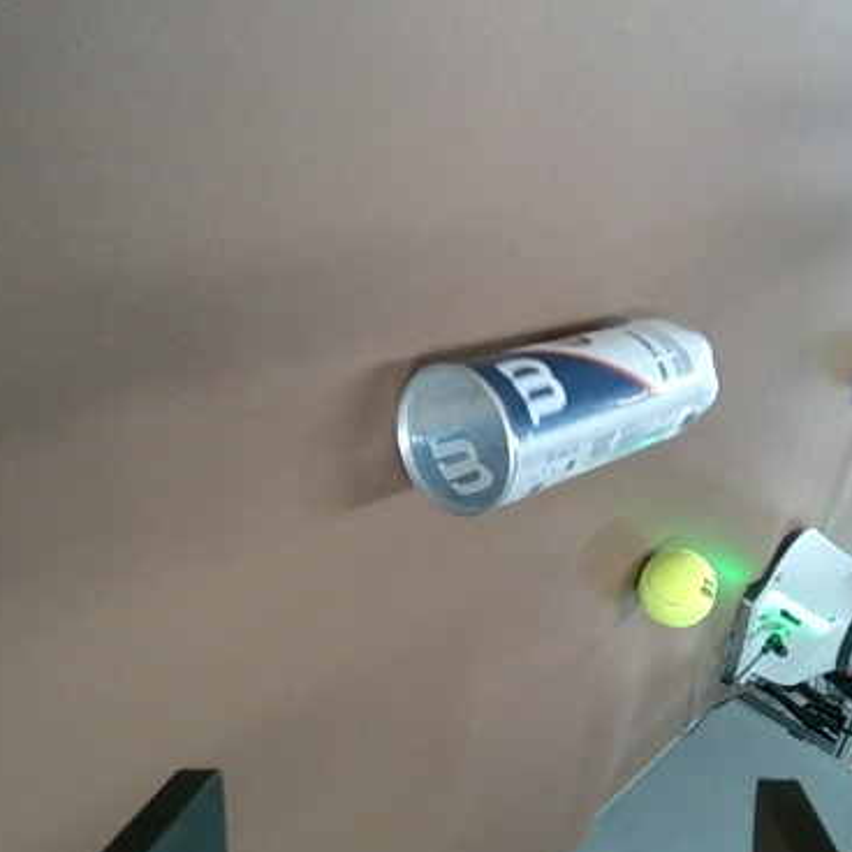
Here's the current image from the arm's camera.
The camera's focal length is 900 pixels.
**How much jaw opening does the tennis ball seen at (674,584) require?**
The true width of the tennis ball seen at (674,584) is 64 mm.

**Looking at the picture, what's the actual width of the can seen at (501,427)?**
Width-wise, the can seen at (501,427) comes in at 70 mm.

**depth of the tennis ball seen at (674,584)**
The z-distance from the camera to the tennis ball seen at (674,584) is 748 mm.

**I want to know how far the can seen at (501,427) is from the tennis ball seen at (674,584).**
The estimated distance from the tennis ball seen at (674,584) to the can seen at (501,427) is 367 mm.

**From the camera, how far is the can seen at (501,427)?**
The camera depth at the can seen at (501,427) is 421 mm.

